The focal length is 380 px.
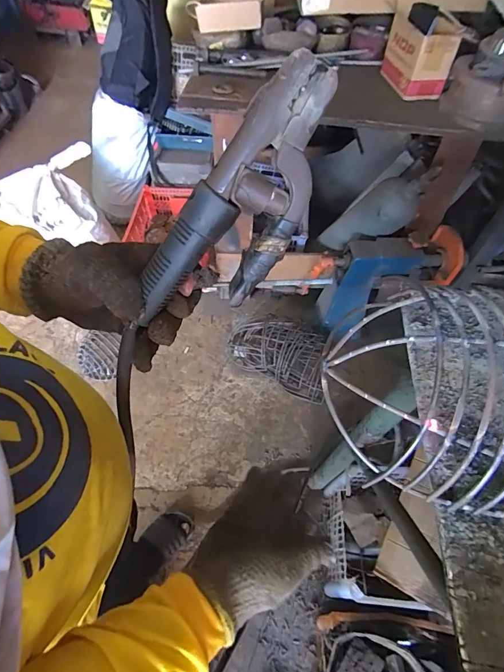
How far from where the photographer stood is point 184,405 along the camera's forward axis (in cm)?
132.7

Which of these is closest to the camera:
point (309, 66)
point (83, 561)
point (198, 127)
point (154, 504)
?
point (309, 66)

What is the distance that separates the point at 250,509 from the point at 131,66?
155.4cm

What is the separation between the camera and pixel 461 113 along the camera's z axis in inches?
38.86

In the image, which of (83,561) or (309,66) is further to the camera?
(83,561)

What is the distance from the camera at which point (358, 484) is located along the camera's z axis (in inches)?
40.63

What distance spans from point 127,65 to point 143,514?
60.50 inches

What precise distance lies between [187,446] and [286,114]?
1149mm

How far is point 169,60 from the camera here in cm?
140.8

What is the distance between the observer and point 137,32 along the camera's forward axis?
1303mm

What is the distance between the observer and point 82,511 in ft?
0.883

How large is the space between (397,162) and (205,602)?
1459 mm

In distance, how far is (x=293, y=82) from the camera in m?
0.247

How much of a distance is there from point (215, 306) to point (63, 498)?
1350 millimetres

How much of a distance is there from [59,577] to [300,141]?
1.141ft

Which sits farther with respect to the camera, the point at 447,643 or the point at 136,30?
the point at 136,30

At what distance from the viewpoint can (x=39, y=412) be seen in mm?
263

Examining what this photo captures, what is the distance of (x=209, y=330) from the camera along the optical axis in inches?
59.36

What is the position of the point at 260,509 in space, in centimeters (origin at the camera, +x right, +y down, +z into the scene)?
(0.9, 19.3, 41.1)

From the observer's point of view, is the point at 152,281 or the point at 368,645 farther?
the point at 368,645

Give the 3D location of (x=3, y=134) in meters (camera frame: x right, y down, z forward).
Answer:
(-1.401, -1.133, 2.130)

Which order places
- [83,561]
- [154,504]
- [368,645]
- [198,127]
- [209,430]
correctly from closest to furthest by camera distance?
[83,561] → [368,645] → [154,504] → [209,430] → [198,127]

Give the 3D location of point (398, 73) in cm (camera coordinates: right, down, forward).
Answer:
(41.6, -74.7, 108.8)
